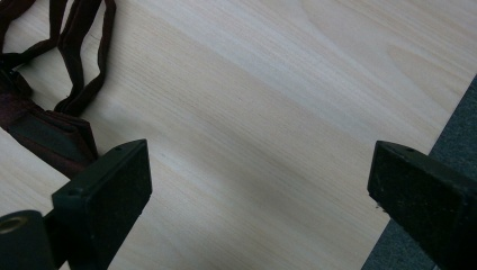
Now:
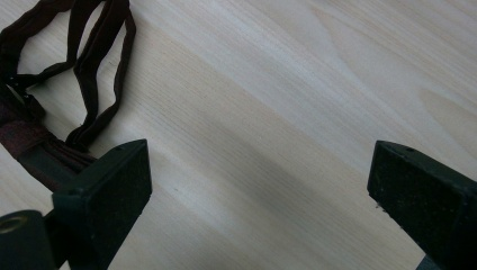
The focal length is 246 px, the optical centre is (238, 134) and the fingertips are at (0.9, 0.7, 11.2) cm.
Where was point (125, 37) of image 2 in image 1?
[105, 13]
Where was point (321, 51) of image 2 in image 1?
[292, 16]
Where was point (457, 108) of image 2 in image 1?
[422, 61]
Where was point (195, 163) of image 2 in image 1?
[180, 129]
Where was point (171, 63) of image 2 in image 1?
[152, 37]
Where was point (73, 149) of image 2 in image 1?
[62, 113]
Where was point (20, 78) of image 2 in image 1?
[6, 57]
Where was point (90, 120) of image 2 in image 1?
[76, 92]
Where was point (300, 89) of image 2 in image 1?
[275, 53]
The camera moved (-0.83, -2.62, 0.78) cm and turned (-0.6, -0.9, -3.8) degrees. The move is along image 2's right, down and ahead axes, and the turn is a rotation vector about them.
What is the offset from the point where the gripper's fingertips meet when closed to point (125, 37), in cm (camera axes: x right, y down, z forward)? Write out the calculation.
In image 1: (105, 13)
Lens distortion: small
Corrected for the turn = (105, 13) rotated by (0.6, 0.9, 3.8) degrees = (118, 2)
Shift in y = 2 - 37 = -35 px
Pixels from centre = 2 - 134 = -132 px
Depth = (focal length * move down - pixels from centre * move ahead) / shift = (246 * (-2.62) - (-132) * 0.78) / (-35) = (-644.52 - (-102.96)) / (-35) = -541.56 / (-35) = 15.5 cm
Right of the camera = (x - centre x) * depth / focal length = (125 - 238) * 15.5 / 246 = -7.1 cm
Down from the camera = (y - centre y) * depth / focal length = (37 - 134) * 15.5 / 246 = -6.1 cm
Offset = (right, down, depth) - fingertips = (-7.1, -6.1, 15.5) - (0.9, 0.7, 11.2) = (-8.0, -6.8, 4.3) cm
Is that point where the fingertips would close? no
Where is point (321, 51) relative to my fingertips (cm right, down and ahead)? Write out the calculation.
In image 1: (292, 16)
Lens distortion: small
Corrected for the turn = (292, 16) rotated by (0.6, 0.9, 3.8) degrees = (304, 16)
Shift in y = 16 - 51 = -35 px
Pixels from centre = 16 - 134 = -118 px
Depth = (focal length * move down - pixels from centre * move ahead) / shift = (246 * (-2.62) - (-118) * 0.78) / (-35) = (-644.52 - (-92.04)) / (-35) = -552.48 / (-35) = 15.8 cm
Right of the camera = (x - centre x) * depth / focal length = (321 - 238) * 15.8 / 246 = 5.3 cm
Down from the camera = (y - centre y) * depth / focal length = (51 - 134) * 15.8 / 246 = -5.3 cm
Offset = (right, down, depth) - fingertips = (5.3, -5.3, 15.8) - (0.9, 0.7, 11.2) = (4.4, -6.0, 4.6) cm
Is that point where the fingertips would close? no
